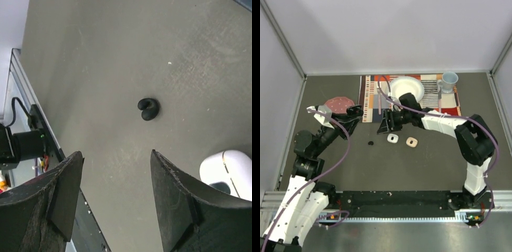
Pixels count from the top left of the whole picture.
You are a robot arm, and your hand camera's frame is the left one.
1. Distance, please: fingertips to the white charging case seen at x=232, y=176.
3.6 inches
